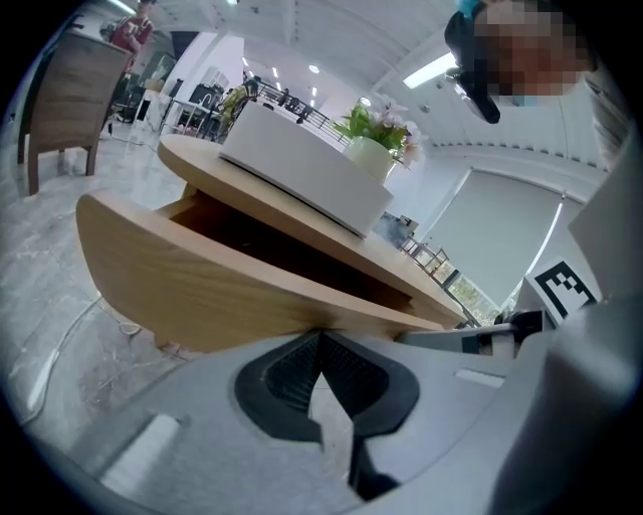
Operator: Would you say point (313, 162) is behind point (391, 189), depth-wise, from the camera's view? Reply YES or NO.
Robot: NO
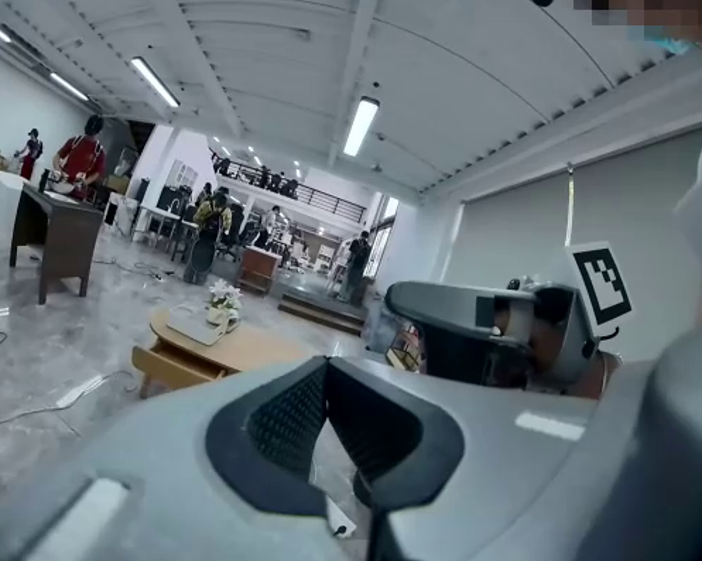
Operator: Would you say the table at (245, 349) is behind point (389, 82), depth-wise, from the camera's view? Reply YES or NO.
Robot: NO
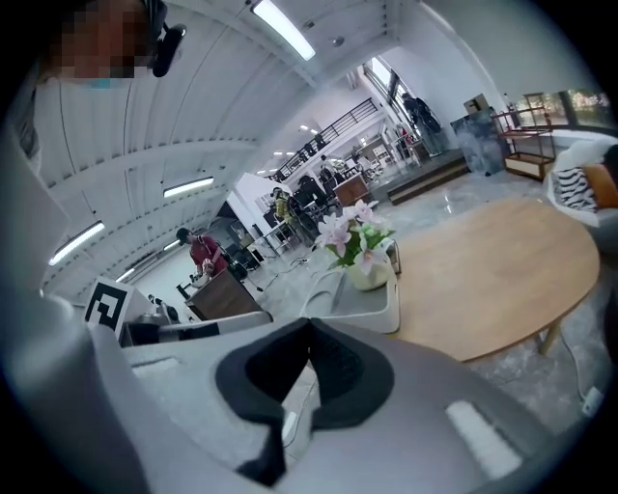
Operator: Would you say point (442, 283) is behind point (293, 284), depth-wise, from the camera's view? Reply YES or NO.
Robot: NO
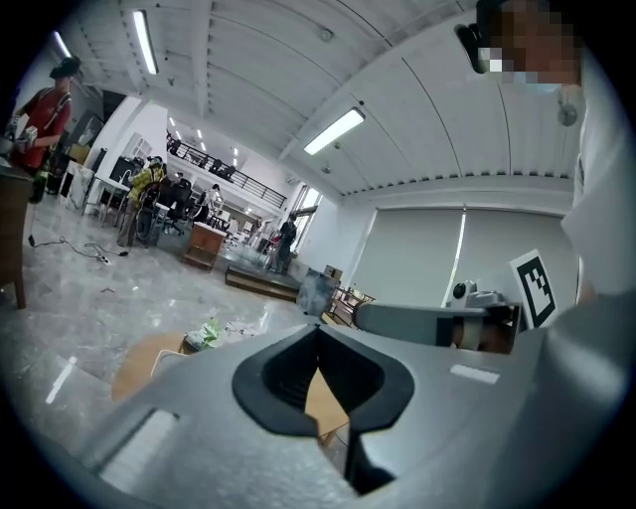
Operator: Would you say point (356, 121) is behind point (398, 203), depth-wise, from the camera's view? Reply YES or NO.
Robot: NO
